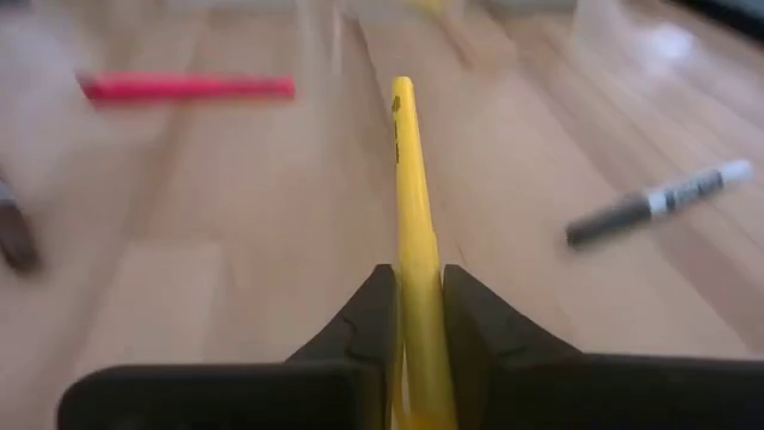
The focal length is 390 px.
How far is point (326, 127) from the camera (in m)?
0.240
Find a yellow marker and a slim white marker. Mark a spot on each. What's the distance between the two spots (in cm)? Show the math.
Yellow marker: at (431, 393), depth ~ 8.2 cm
Slim white marker: at (642, 207), depth ~ 19.0 cm
Difference in the image plane ~ 12.7 cm
Depth difference = 19.0 - 8.2 = 10.8 cm
Total distance = sqrt(difference in the image plane**2 + depth difference**2) = sqrt(12.7**2 + 10.8**2) = 16.7 cm
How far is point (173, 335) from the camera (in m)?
0.142
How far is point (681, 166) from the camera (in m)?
0.230
